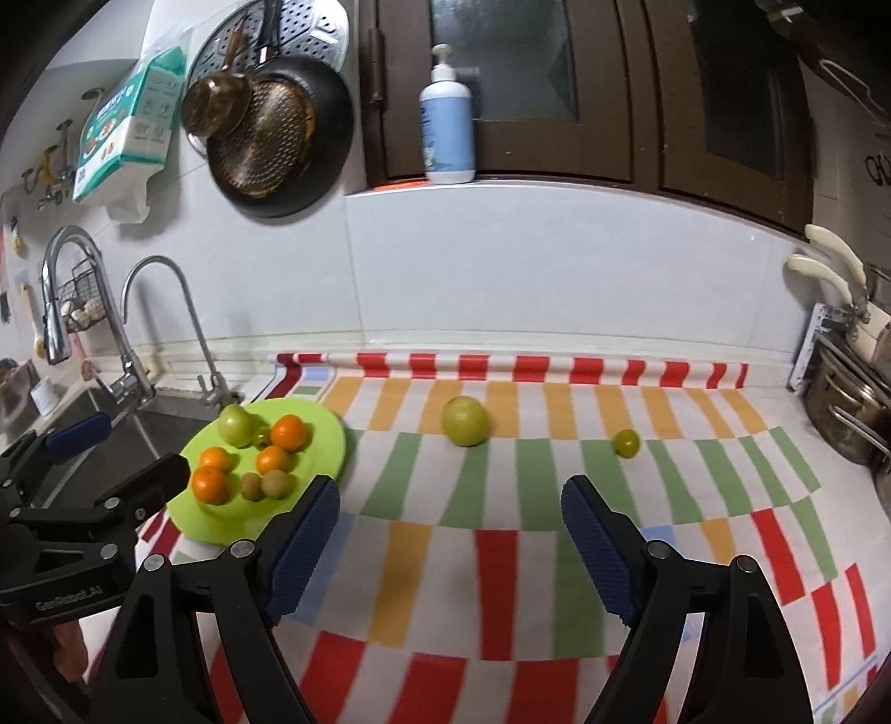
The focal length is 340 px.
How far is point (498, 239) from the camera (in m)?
0.375
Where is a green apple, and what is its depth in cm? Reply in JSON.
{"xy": [233, 426], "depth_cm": 32.8}
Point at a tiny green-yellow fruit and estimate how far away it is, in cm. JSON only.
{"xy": [465, 418], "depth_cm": 33.2}
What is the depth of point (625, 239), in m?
0.348
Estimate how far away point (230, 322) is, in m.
0.484
